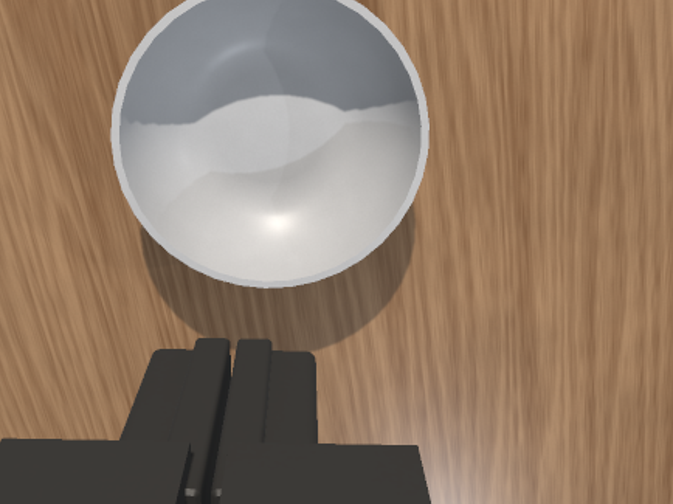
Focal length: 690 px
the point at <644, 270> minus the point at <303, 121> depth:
5.1 cm
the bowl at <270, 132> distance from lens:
28.3 cm
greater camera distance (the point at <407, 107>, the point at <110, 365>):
The point at <110, 365>
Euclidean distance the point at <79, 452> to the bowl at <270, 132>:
22.0 cm
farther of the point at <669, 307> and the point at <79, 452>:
The point at <669, 307>
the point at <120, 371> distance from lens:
32.4 cm
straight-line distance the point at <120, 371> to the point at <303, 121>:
14.7 cm
